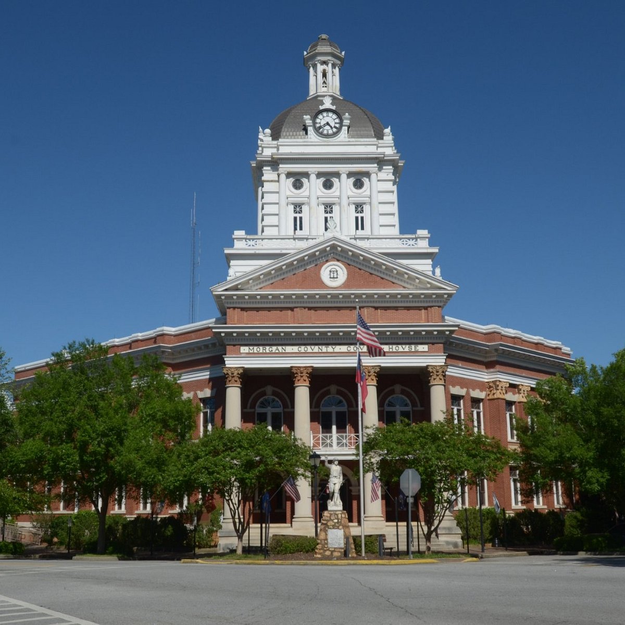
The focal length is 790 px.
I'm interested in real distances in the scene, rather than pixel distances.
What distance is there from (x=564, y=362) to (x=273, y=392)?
811 inches

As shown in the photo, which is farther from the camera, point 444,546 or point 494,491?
point 494,491

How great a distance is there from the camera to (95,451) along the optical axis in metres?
37.3

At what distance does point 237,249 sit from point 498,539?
26.7 metres

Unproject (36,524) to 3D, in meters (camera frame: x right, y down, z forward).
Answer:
(-17.37, 13.37, 49.97)

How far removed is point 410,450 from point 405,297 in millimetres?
11379

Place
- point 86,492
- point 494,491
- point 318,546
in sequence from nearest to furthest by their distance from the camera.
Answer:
point 318,546, point 86,492, point 494,491

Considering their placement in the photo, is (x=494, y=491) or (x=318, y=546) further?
(x=494, y=491)

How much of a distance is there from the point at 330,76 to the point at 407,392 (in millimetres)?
42298

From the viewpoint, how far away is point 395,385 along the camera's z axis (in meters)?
46.3

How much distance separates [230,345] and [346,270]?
787cm

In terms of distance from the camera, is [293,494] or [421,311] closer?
[293,494]

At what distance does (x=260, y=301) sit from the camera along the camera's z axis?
4434 centimetres

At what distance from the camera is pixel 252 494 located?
37.0 meters

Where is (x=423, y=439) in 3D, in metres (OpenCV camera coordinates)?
(5.03, 5.74, 35.91)

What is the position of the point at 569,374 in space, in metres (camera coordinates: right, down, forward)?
(14.62, 3.52, 45.22)

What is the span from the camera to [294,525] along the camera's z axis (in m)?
40.2

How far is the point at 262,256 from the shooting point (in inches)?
2271

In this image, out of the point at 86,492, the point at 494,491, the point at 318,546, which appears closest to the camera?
the point at 318,546

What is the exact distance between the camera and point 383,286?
45.0m

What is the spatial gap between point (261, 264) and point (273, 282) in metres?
12.7

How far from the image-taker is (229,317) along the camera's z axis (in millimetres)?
44344

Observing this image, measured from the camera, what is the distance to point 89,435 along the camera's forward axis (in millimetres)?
37156
